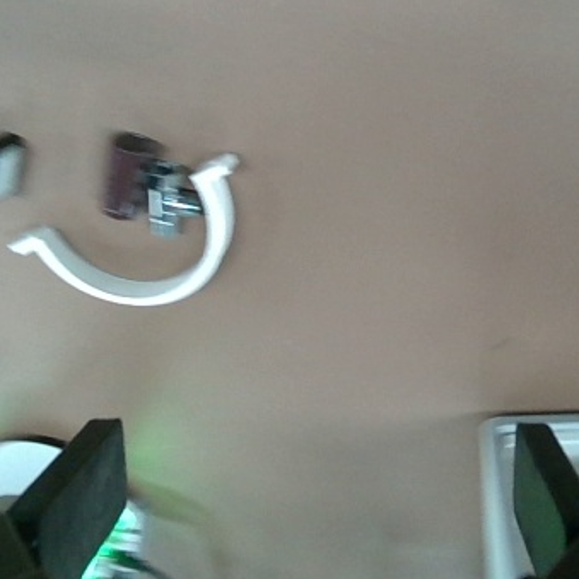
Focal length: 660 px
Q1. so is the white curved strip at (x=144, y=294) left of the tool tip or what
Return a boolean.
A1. true

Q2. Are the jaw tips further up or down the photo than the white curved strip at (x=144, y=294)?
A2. down

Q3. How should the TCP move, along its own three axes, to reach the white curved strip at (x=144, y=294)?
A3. left 16.8 centimeters, down 4.1 centimeters and forward 37.5 centimeters

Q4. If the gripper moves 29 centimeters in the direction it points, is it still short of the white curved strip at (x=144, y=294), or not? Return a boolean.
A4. true

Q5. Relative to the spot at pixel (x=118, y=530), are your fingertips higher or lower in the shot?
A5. higher

